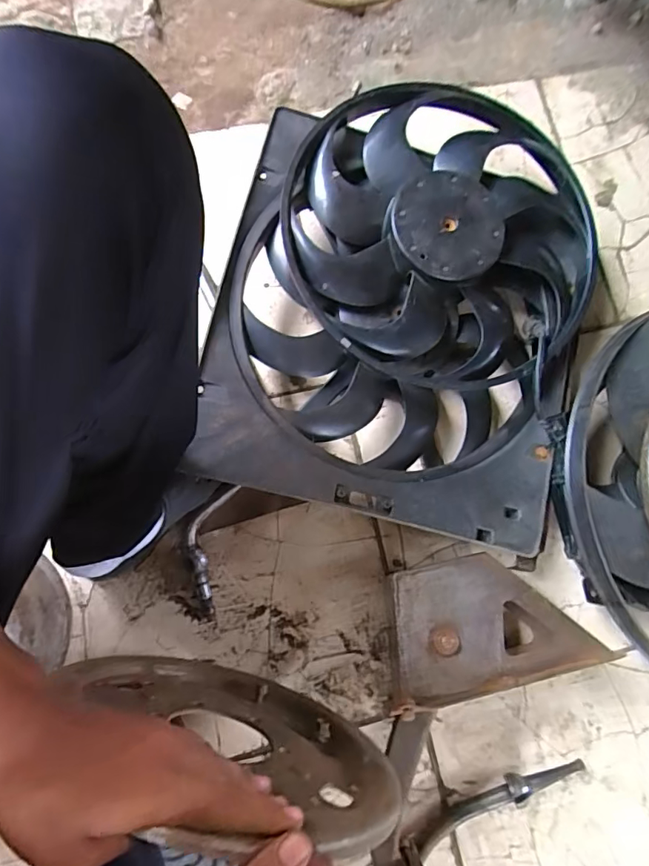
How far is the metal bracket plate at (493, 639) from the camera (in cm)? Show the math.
Edge pixels: (399, 704), (619, 651)
Real span ≈ 24.4 cm
Span in the image = √((619 − 399)² + (704 − 651)²) = 226 px
Focal length ≈ 500 px
Distance from the camera = focal length × real span / span in the image = 500 × 24.4 / 226 = 54.0 cm
